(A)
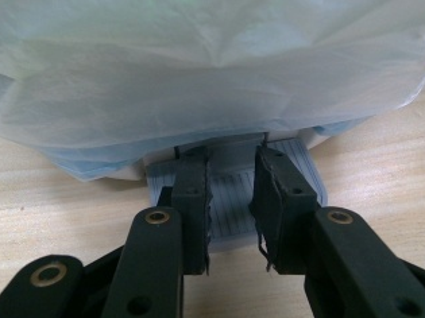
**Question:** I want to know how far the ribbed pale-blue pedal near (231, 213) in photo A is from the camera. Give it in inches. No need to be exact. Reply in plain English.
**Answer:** 4in from the camera.

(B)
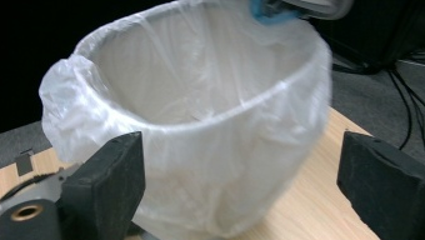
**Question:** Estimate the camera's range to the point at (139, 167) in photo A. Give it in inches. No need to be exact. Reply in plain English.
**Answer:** Depth: 4in.

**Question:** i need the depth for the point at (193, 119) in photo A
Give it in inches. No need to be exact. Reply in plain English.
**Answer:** Maybe 4in.

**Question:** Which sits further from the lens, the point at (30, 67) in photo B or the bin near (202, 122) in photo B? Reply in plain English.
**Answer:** The point at (30, 67) in photo B.

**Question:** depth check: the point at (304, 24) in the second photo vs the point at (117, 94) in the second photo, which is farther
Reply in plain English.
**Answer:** My answer is the point at (117, 94) in the second photo.

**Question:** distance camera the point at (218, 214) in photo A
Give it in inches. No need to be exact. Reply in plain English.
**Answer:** Around 4in.

